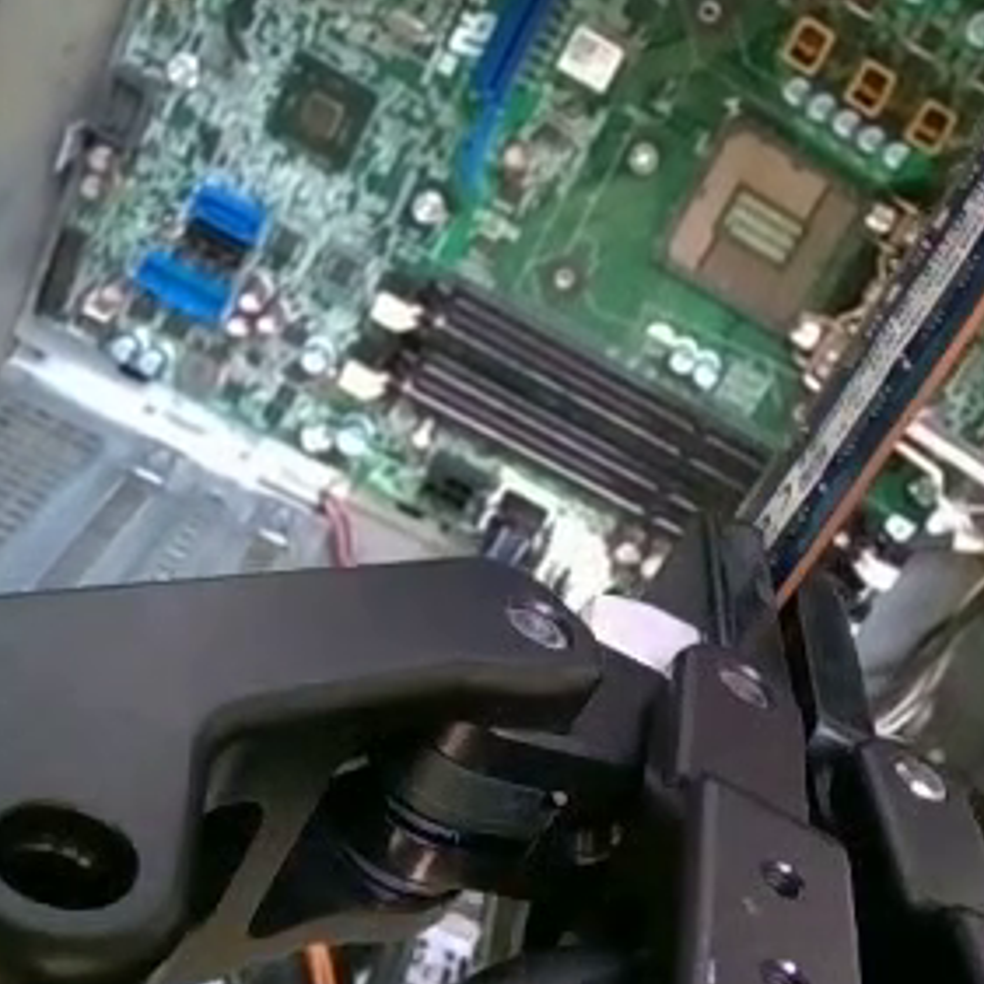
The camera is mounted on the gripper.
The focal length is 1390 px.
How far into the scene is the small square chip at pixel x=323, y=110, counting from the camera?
I'd say 34.5 cm.
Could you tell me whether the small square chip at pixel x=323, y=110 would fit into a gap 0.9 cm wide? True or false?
False.
